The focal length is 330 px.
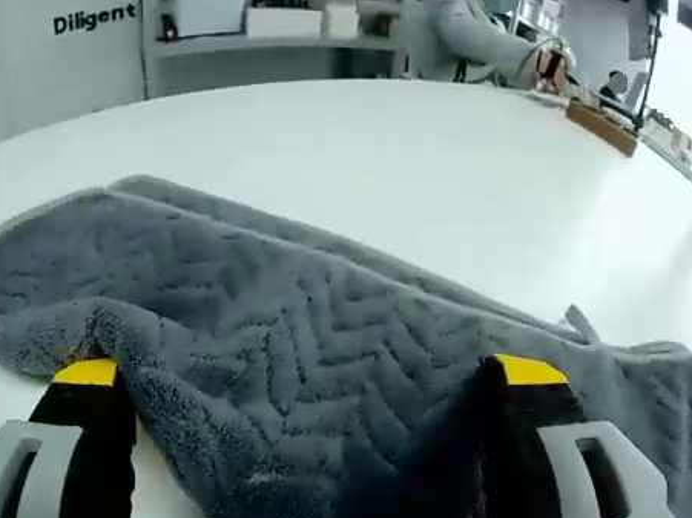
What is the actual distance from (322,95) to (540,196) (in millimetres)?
329

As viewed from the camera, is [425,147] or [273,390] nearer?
[273,390]

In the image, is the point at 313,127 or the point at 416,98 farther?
the point at 416,98

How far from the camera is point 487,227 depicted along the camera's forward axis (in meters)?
0.239

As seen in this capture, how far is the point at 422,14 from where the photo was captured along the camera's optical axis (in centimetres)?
93.5

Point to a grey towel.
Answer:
(316, 328)

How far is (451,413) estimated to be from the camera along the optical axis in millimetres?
97

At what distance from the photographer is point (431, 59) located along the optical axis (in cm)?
102.5

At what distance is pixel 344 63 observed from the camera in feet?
7.255

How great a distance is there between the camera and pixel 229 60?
1708 mm

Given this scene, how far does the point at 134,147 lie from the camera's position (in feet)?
0.839

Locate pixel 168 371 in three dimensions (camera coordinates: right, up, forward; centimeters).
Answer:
(-5.4, -3.7, 8.7)

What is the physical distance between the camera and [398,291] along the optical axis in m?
0.141

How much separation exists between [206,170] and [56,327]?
18.6cm

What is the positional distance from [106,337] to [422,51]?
50.83 inches

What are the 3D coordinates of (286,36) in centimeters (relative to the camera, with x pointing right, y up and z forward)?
(-29.0, 117.3, 140.4)

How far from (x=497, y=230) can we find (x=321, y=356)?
0.188 meters

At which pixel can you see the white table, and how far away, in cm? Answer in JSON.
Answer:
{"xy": [424, 157], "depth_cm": 31.7}

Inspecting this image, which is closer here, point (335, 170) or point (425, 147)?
point (335, 170)
